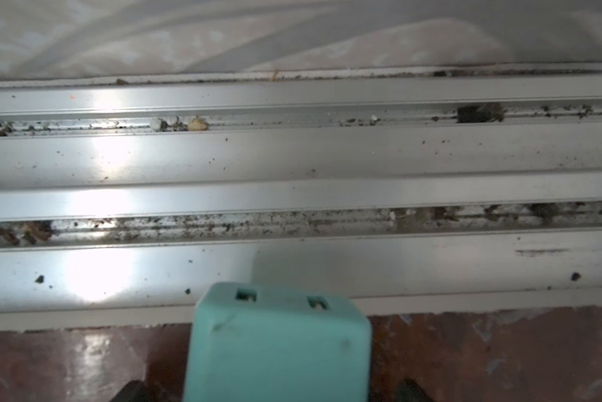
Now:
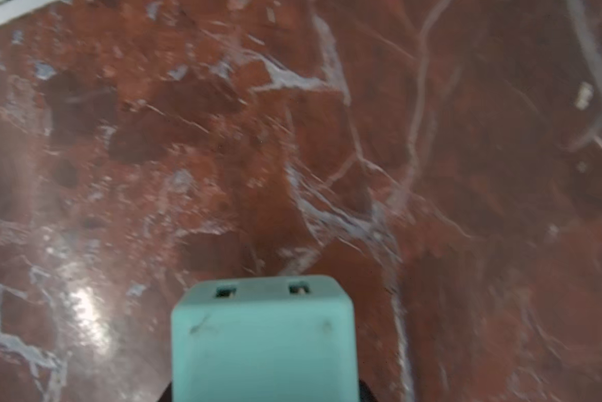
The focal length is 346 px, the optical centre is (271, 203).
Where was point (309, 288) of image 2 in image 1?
moved
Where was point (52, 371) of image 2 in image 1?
out of view
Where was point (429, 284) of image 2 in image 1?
out of view
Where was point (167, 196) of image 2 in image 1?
out of view
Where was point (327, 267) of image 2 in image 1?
out of view
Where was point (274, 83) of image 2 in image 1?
out of view
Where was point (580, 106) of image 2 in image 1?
out of view
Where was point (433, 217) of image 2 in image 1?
out of view
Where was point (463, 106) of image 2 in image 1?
out of view
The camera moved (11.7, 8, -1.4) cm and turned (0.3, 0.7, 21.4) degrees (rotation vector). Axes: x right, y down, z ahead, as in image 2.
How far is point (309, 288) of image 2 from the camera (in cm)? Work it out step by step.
Match in image 1: it moved, so can't triangulate
Depth by eye ≈ 8.4 cm
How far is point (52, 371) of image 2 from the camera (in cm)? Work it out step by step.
Match in image 1: out of view, so can't triangulate
Depth by eye ≈ 11.7 cm
